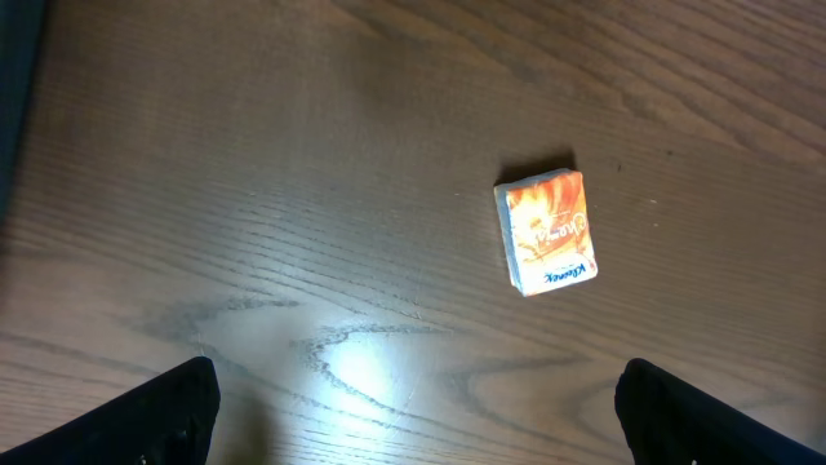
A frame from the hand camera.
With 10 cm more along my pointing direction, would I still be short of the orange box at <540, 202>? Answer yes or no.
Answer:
Yes
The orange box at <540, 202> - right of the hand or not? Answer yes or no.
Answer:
Yes
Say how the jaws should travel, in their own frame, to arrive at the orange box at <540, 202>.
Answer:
Right 7.8 cm, down 2.5 cm and forward 17.3 cm
